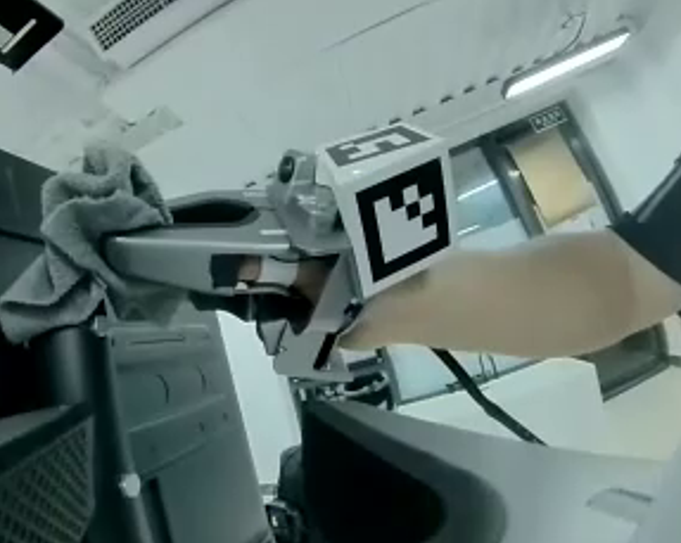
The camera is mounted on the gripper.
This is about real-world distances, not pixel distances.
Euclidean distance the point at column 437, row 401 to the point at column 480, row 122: 2681 mm
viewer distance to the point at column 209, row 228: 181 mm
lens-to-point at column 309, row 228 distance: 189 mm
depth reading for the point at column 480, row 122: 3489 mm
